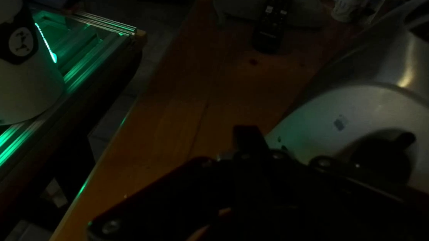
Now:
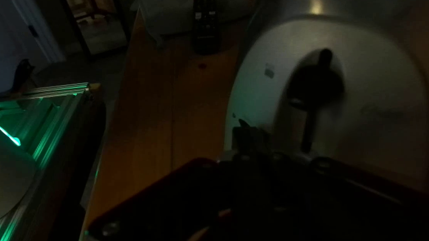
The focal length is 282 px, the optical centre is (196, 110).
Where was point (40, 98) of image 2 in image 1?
[87, 25]
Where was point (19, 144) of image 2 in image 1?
[55, 61]
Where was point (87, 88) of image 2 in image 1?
[133, 32]
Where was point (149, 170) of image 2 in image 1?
[169, 142]
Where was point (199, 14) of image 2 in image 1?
[270, 8]
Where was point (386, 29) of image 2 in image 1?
out of view
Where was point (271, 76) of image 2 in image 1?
[340, 128]
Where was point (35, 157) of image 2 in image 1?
[65, 79]
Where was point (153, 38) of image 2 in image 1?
[216, 13]
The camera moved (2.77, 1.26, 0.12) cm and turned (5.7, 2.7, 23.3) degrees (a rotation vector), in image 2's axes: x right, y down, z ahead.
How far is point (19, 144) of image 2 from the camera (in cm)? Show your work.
In image 1: (55, 61)
Lens distortion: small
Corrected for the turn = (55, 61) rotated by (-5.7, -2.7, -23.3) degrees = (36, 151)
Parallax in x = 36 - 19 = 17 px
Pixels from centre = 36 - 196 = -160 px
Depth = (focal length * move right - pixels from centre * move ahead) / parallax = (282 * 2.77 - (-160) * 0.12) / 17 = (781.14 - (-19.2)) / 17 = 800.34 / 17 = 47.1 cm
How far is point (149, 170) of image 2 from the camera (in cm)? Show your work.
In image 1: (169, 142)
Lens distortion: small
Corrected for the turn = (169, 142) rotated by (-5.7, -2.7, -23.3) degrees = (176, 181)
Parallax in x = 176 - 149 = 27 px
Pixels from centre = 176 - 196 = -20 px
Depth = (focal length * move right - pixels from centre * move ahead) / parallax = (282 * 2.77 - (-20) * 0.12) / 27 = (781.14 - (-2.4)) / 27 = 783.54 / 27 = 29.0 cm
